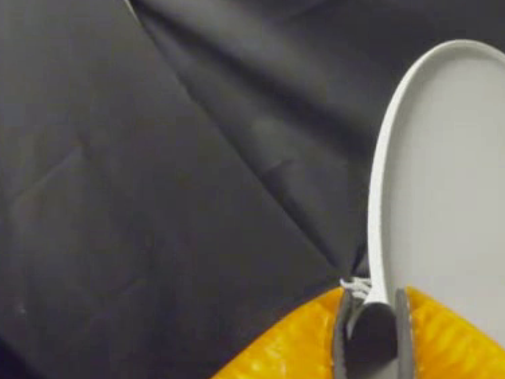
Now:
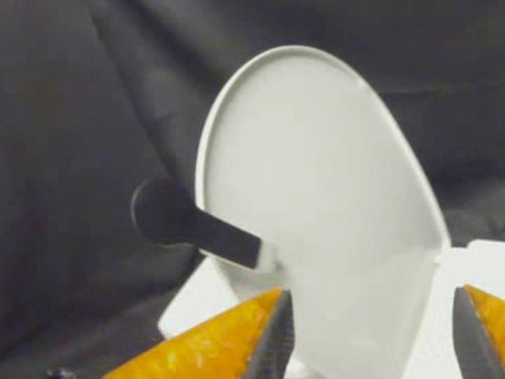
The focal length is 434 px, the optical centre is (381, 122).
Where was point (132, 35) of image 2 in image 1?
[228, 84]
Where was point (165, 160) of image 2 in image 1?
[289, 209]
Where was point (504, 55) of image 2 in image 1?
out of view
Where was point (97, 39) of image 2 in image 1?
[191, 95]
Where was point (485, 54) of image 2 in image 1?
out of view
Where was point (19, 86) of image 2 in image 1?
[118, 158]
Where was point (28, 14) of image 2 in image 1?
[108, 83]
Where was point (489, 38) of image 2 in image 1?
out of view
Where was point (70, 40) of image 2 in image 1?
[162, 102]
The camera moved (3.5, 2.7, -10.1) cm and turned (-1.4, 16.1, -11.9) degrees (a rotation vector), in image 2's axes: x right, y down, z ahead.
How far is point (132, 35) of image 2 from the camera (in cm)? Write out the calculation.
Same point in image 1: (228, 84)
Lens distortion: too large to triangulate
Depth by eye ≈ 108.2 cm
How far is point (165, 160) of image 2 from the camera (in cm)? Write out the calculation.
Same point in image 1: (289, 209)
Lens distortion: too large to triangulate
Depth by eye ≈ 122.1 cm
